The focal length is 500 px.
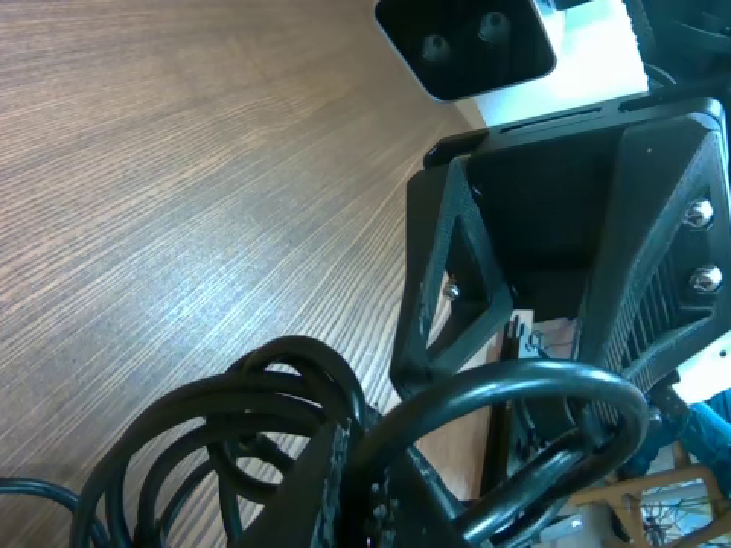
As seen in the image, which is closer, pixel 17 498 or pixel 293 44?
pixel 17 498

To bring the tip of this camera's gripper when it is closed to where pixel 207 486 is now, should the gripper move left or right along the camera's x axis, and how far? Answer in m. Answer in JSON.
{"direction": "left", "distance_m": 0.082}

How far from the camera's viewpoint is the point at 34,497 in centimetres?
20.4

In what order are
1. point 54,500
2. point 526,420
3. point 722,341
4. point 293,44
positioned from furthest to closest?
point 293,44
point 526,420
point 722,341
point 54,500

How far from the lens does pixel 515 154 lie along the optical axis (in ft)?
0.504

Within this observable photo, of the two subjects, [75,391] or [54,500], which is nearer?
[54,500]

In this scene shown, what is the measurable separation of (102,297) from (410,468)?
0.795 ft

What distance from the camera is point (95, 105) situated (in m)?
0.316

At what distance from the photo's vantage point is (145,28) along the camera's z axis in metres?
0.383

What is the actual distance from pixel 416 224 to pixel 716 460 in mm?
1605

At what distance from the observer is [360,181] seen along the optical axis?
51.4 cm

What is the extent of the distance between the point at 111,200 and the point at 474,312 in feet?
0.768

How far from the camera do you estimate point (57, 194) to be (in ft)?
0.888

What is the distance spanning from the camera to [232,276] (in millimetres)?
336

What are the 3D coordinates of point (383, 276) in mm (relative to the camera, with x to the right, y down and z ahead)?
(16, 2, 467)

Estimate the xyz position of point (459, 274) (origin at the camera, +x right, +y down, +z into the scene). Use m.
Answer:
(0.033, 0.000, 0.173)

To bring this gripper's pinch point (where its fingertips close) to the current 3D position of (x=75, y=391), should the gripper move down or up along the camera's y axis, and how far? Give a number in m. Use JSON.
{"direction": "down", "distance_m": 0.023}

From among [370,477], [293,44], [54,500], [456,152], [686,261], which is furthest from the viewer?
[293,44]

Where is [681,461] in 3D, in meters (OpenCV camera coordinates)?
(0.982, 0.585, 1.524)

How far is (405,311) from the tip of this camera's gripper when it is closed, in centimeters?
5.3

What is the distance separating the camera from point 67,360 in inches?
9.33

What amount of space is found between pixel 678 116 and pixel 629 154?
0.050 feet

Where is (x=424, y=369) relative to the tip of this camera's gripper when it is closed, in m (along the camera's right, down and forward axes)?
(0.018, -0.007, 0.043)

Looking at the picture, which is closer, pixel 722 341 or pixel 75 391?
pixel 75 391

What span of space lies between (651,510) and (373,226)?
1.872 metres

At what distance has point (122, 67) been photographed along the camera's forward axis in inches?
13.70

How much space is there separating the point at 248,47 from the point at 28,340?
35.4cm
